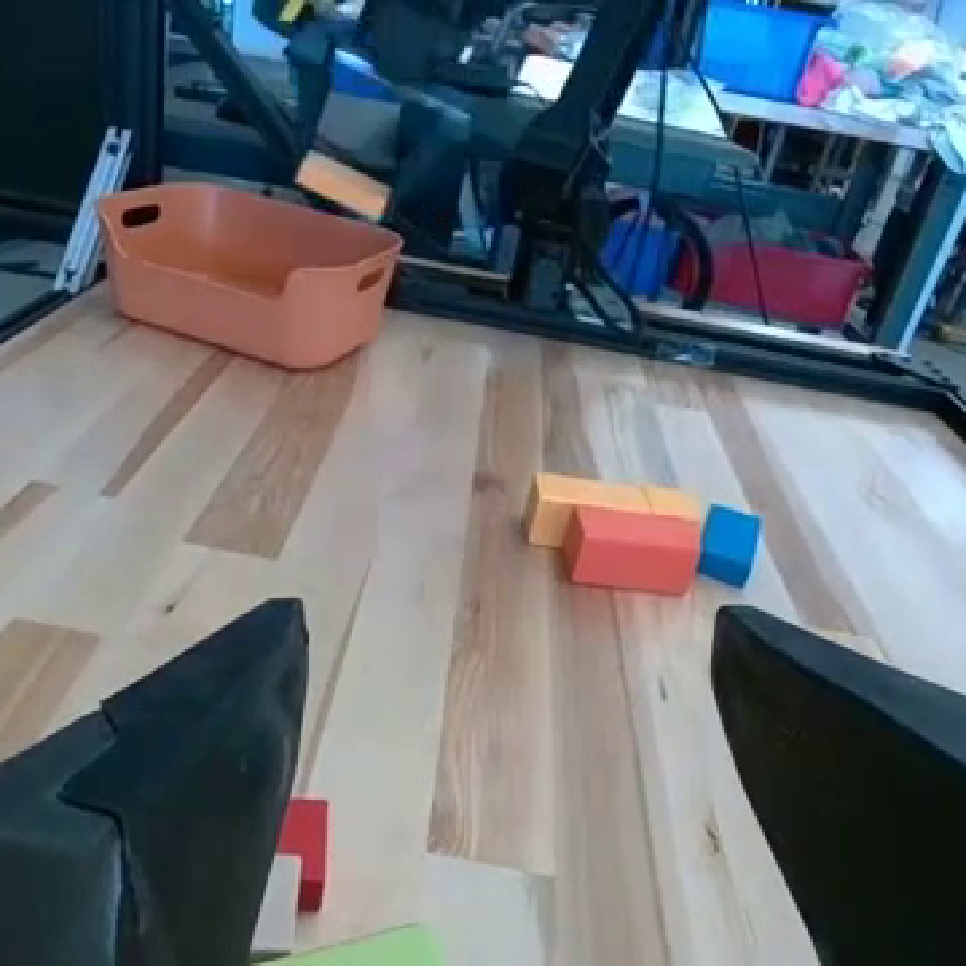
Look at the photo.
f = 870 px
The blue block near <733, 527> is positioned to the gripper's right.
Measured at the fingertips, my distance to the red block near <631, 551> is 0.335 meters.
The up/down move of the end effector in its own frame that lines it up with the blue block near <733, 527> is 0.132 meters down.
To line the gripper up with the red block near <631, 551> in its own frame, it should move 0.087 meters right and 0.124 meters down.
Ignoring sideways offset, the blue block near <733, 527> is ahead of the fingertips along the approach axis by 0.350 meters.
